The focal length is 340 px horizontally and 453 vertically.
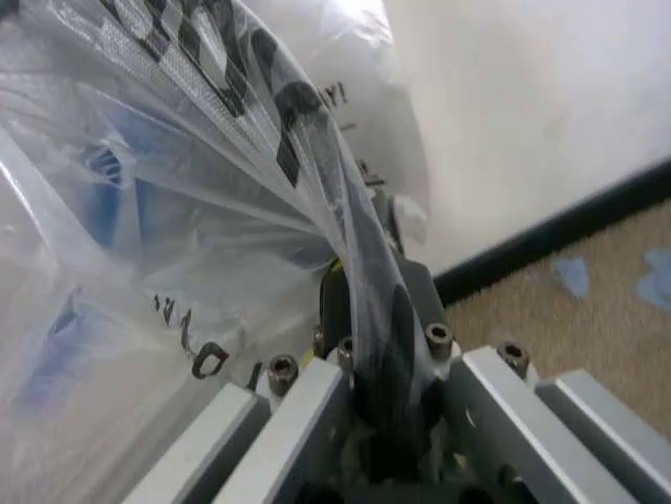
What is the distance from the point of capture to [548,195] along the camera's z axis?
1.485 feet

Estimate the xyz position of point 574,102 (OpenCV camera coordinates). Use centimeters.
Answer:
(28.2, -13.2, 39.4)

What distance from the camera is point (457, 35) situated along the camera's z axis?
0.346m

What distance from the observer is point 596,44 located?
1.200 ft

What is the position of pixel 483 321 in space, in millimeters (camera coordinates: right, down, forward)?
(215, 73, 482)

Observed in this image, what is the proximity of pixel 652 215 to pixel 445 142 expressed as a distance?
0.314 metres

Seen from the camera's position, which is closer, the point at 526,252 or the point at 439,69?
the point at 439,69

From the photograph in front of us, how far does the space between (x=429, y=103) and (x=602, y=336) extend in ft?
0.978

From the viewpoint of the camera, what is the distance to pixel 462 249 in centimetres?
47.7

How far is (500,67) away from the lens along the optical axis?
36.6 centimetres

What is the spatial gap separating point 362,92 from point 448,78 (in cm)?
14.8

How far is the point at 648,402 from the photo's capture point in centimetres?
35.7

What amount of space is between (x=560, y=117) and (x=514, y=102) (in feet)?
0.212

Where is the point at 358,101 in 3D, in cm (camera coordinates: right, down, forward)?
(2.1, -9.2, 27.5)

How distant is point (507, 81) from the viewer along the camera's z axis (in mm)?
375

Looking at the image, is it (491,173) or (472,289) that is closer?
(491,173)

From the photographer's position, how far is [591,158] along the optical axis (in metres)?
0.433

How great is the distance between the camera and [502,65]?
366 millimetres

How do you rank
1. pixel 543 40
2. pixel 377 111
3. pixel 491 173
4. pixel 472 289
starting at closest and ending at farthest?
pixel 377 111 → pixel 543 40 → pixel 491 173 → pixel 472 289

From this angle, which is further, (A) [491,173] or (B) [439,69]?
(A) [491,173]

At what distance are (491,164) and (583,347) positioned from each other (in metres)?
0.200

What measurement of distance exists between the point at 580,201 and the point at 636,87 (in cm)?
11.5

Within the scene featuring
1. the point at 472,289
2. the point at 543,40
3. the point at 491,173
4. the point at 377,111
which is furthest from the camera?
the point at 472,289
